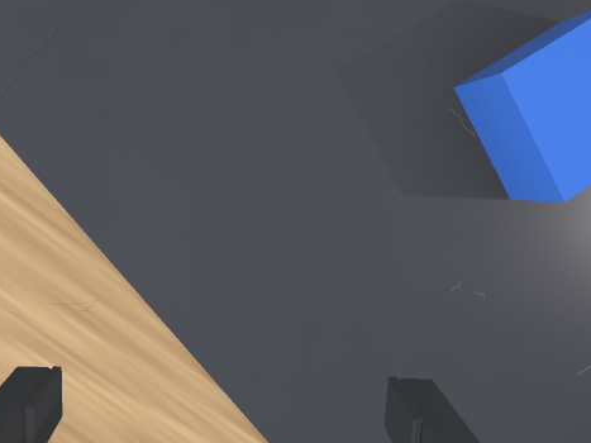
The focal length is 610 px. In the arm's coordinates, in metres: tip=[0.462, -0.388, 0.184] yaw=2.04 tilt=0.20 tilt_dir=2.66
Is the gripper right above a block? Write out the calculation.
Block: pixel (559, 105)
Spot straight below the gripper: (190, 316)
Error right in the picture ≈ 0.127 m
Error up in the picture ≈ 0.083 m
Picture right, in the arm's axes = (cos(yaw), sin(yaw)) = (cos(2.04), sin(2.04)) = (-0.452, 0.892)
Picture up, in the arm's axes = (-sin(yaw), cos(yaw)) = (-0.892, -0.452)
Move = error right · picture right + error up · picture up = 0.127 · (-0.452, 0.892) + 0.083 · (-0.892, -0.452) = (-0.131, 0.076) m
New position = tip + move = (0.462, -0.388) + (-0.131, 0.076) = (0.331, -0.312) m
Length of the move = √((-0.131)² + 0.076²) = 0.151 m
Lined up (within 0.02 m)? 0.151 ≥ 0.02, so no
